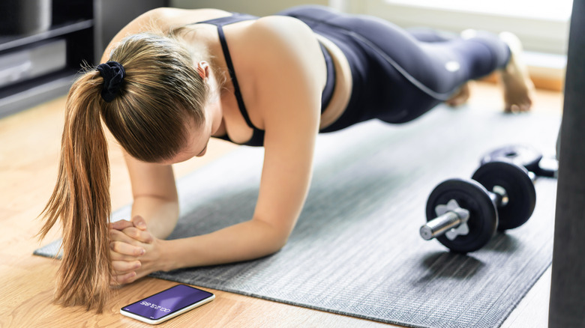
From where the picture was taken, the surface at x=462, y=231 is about 6.8 feet away.
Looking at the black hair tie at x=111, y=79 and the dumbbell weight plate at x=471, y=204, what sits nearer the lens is the black hair tie.
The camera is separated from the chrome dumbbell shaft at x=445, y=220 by 6.6 feet.
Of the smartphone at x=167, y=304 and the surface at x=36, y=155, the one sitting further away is the surface at x=36, y=155.
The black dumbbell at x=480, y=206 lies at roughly 6.7 feet from the camera.
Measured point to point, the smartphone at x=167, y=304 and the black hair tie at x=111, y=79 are 1.4 feet apart.
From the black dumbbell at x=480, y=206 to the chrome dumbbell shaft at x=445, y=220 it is 0.3 feet.
